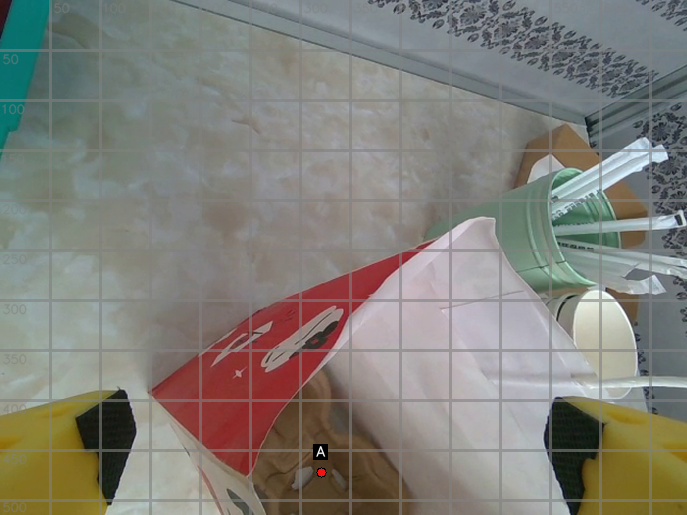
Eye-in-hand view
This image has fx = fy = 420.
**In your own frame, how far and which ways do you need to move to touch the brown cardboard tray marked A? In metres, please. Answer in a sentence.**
The brown cardboard tray marked A is 0.015 metres left, 0.246 metres down and 0.173 metres forward.

